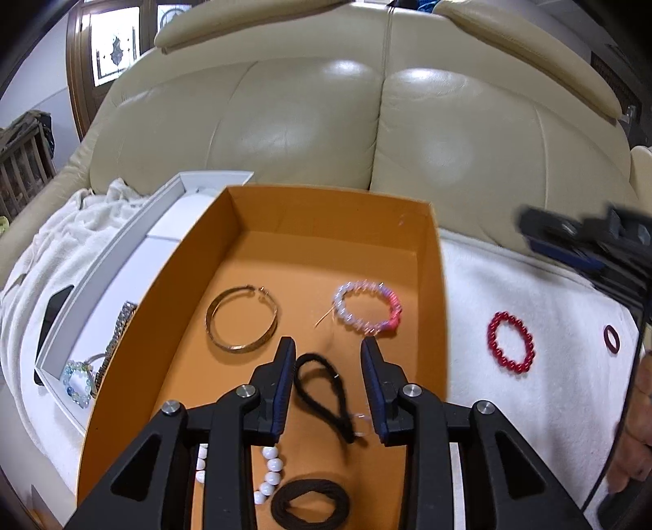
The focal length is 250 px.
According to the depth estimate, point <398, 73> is 11.4 inches from the camera.
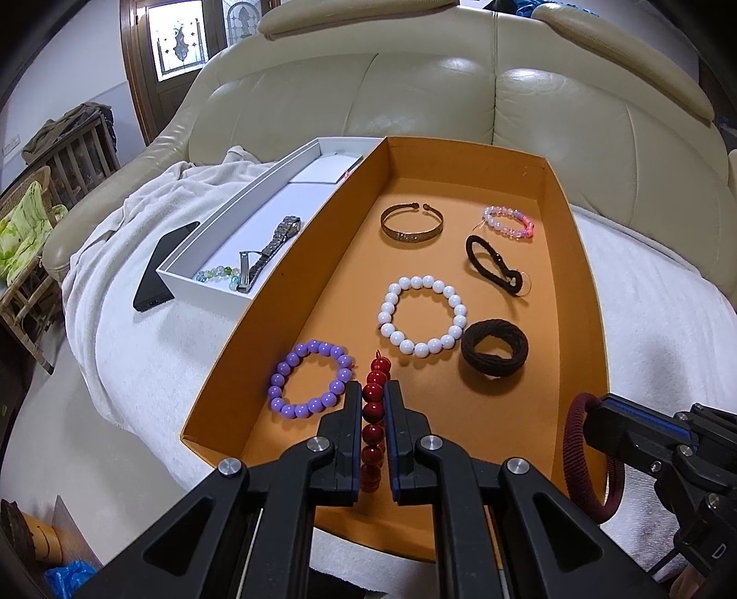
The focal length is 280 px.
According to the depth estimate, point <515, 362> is 6.3 inches from the camera.
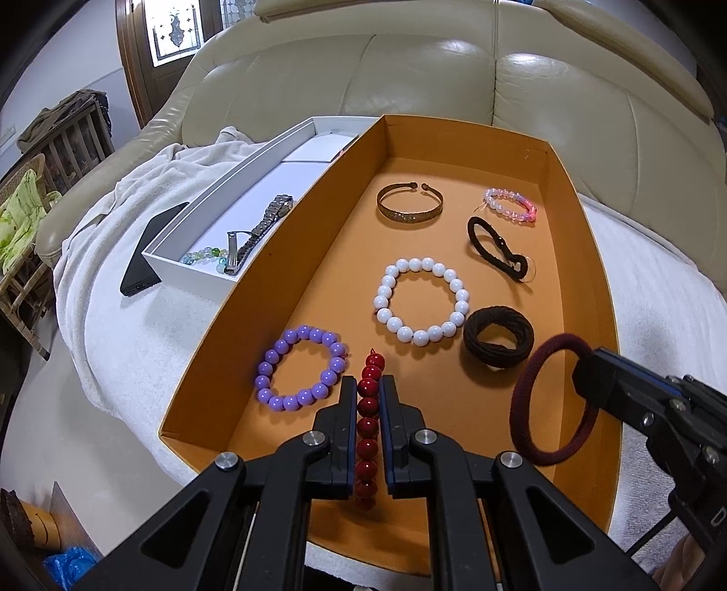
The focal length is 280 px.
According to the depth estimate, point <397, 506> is 4.6 inches from the camera.
